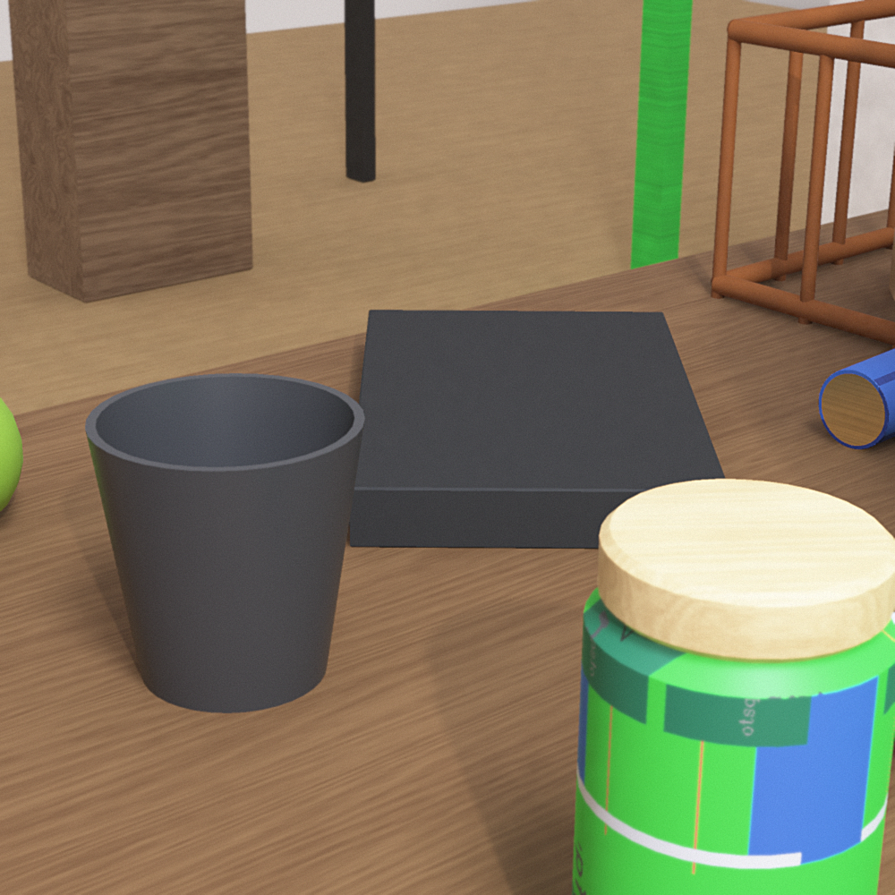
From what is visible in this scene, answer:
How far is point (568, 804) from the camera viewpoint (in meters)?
0.512

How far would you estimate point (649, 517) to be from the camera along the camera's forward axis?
1.276 ft

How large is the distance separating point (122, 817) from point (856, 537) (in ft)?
0.734

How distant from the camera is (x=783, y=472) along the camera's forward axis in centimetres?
73.6

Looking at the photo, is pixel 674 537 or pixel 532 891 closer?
pixel 674 537

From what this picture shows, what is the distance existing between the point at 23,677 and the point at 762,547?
0.920ft

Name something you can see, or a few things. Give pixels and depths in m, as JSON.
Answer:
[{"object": "box", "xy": [518, 426], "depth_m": 0.715}]

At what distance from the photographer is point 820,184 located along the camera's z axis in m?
0.887

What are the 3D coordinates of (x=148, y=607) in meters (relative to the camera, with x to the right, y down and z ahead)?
(-0.086, 0.046, 0.546)

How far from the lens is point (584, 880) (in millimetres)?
401

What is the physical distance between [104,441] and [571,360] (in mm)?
295

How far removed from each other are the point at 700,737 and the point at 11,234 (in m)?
3.286

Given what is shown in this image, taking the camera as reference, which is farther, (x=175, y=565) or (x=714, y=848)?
(x=175, y=565)

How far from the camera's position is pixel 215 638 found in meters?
0.543

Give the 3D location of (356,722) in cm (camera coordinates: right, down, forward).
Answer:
(-2.6, 8.0, 55.2)

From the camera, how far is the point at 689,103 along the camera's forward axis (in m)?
4.736

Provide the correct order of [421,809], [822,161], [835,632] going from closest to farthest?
1. [835,632]
2. [421,809]
3. [822,161]

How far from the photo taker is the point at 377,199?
378.8 cm
